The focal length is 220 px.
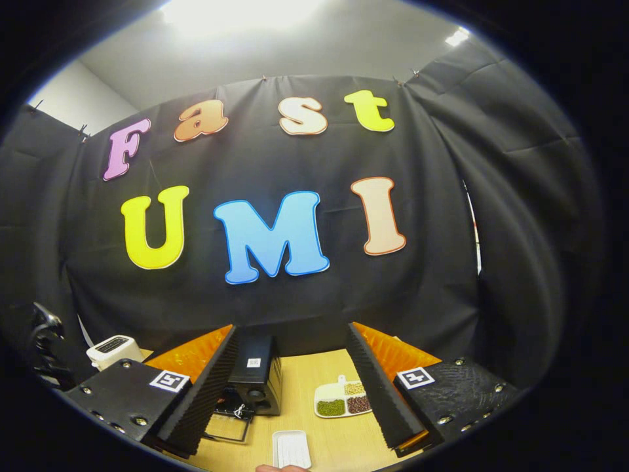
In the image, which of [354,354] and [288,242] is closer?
[354,354]

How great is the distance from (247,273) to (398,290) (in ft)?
1.73

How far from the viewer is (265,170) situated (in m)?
0.65

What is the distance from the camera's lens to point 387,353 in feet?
0.32

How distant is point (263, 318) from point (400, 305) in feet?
1.61

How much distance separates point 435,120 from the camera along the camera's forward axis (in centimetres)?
71.5

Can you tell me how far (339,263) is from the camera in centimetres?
67.2

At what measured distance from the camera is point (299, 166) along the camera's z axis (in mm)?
671

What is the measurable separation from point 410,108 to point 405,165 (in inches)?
15.78

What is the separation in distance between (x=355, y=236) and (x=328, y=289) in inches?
8.35

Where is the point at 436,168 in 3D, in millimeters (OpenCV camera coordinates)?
(508, -309, 717)

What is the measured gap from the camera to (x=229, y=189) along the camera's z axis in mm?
631

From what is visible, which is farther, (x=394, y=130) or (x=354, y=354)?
(x=394, y=130)

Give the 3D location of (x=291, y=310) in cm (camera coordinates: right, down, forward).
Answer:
(-7.1, 27.4, 64.0)

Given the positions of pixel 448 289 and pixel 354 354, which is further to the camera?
pixel 448 289

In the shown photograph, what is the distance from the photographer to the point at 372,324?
0.67 m

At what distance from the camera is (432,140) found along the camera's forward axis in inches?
28.53

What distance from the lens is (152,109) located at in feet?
1.84

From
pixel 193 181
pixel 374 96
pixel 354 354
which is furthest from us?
pixel 374 96

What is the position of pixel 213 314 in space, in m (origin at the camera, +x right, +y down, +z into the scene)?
(-0.333, 0.303, 0.599)

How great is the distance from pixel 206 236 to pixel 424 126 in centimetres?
104.4

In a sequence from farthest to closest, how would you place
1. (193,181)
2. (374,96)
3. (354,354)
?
(374,96), (193,181), (354,354)

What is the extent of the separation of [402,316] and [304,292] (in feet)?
1.31
